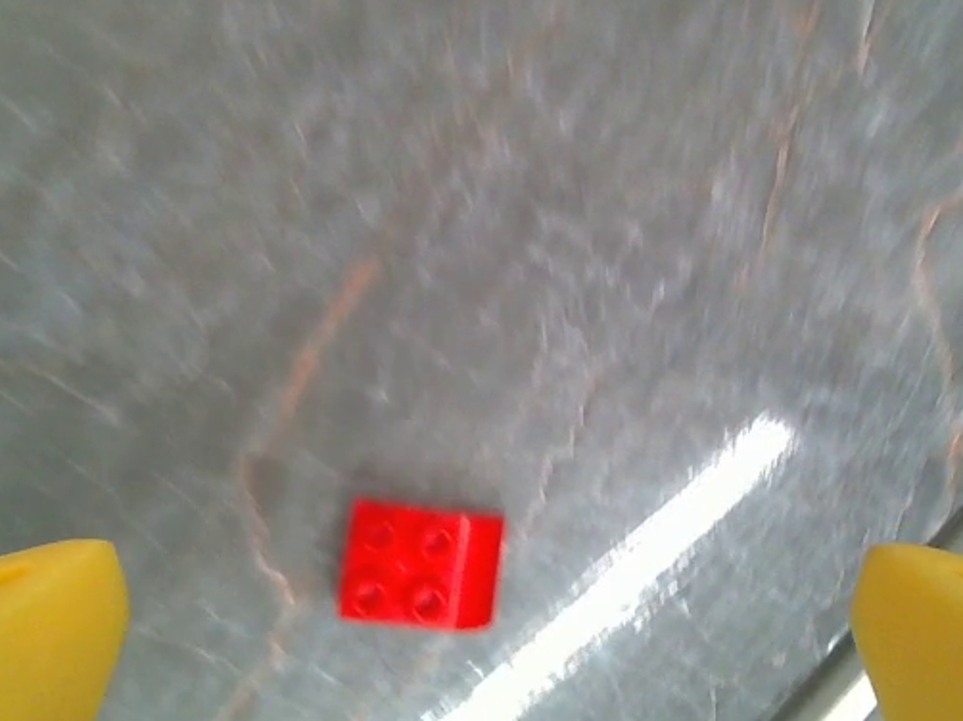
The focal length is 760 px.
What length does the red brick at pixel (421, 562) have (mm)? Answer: 47 millimetres
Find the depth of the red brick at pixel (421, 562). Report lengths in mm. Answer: 210 millimetres
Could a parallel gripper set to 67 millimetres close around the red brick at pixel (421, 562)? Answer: yes
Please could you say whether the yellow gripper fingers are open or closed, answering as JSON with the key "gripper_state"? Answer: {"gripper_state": "open"}
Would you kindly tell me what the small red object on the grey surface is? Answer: It is a toy building brick with four round studs visible.
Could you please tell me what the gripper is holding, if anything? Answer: The gripper isn't holding anything.
